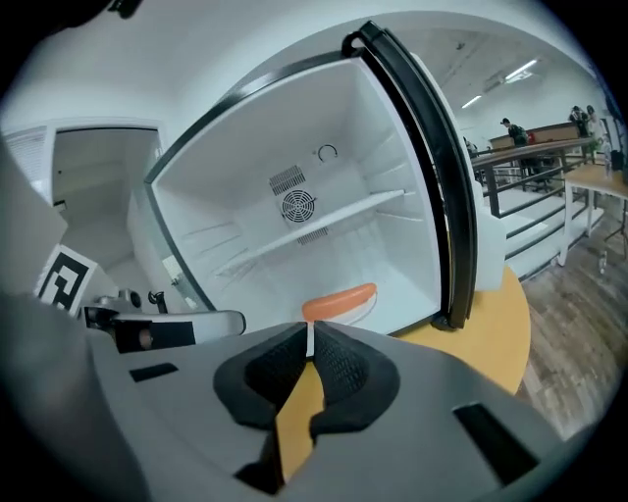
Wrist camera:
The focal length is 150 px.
Give a pixel on the white shelf, and its distance along the optical axis in cm.
(x=339, y=215), 21.3 cm
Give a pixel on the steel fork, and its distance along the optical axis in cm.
The camera can't see the steel fork from here.
Tell me how far into the scene the spot at (x=403, y=168) sits, measured from the camera. Give it in cm. Tell me briefly.
Approximately 16.5 cm.
